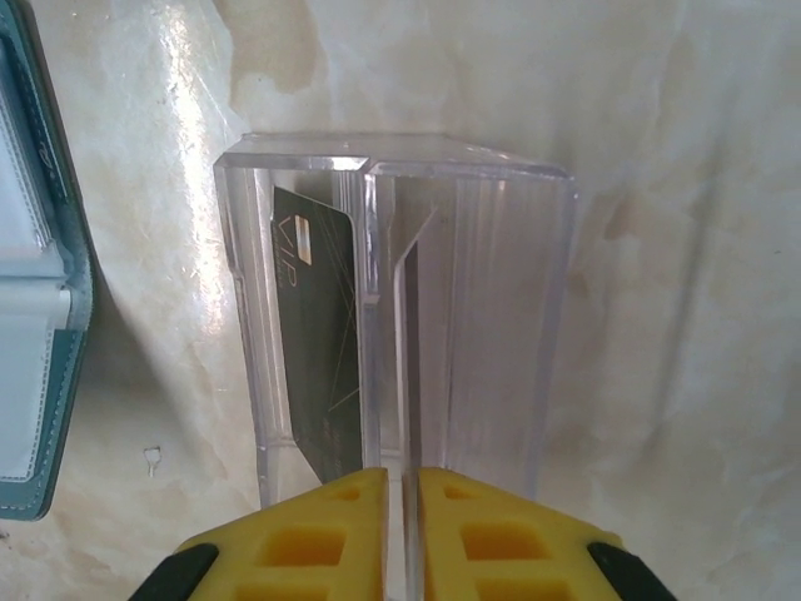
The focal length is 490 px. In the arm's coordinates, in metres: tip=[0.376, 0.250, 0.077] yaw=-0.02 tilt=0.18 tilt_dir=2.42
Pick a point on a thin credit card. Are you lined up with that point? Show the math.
Thin credit card: at (313, 234)
Where the gripper would land: (430, 348)
Offset right in the picture ≈ -0.025 m
Offset up in the picture ≈ 0.043 m
Picture right, in the arm's axes = (cos(yaw), sin(yaw)) = (cos(-0.02), sin(-0.02)) = (1.000, -0.020)
Picture up, in the arm's axes = (-sin(yaw), cos(yaw)) = (0.020, 1.000)
Move = offset right * picture right + offset up * picture up = -0.025 * (1.000, -0.020) + 0.043 * (0.020, 1.000) = (-0.024, 0.043) m
Goal = tip + move = (0.376, 0.250) + (-0.024, 0.043) = (0.352, 0.293) m
Length of the move = sqrt((-0.024)^2 + 0.043^2) = 0.049 m
Lined up (within 0.02 m)? 0.049 >= 0.02, so no
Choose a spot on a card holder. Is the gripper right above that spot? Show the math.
Card holder: at (45, 268)
Where the gripper would land: (430, 348)
Offset right in the picture ≈ -0.122 m
Offset up in the picture ≈ 0.025 m
Picture right, in the arm's axes = (cos(yaw), sin(yaw)) = (cos(-0.02), sin(-0.02)) = (1.000, -0.020)
Picture up, in the arm's axes = (-sin(yaw), cos(yaw)) = (0.020, 1.000)
Move = offset right * picture right + offset up * picture up = -0.122 * (1.000, -0.020) + 0.025 * (0.020, 1.000) = (-0.121, 0.027) m
Goal = tip + move = (0.376, 0.250) + (-0.121, 0.027) = (0.255, 0.277) m
Length of the move = sqrt((-0.121)^2 + 0.027^2) = 0.124 m
Lined up (within 0.02 m)? 0.124 >= 0.02, so no
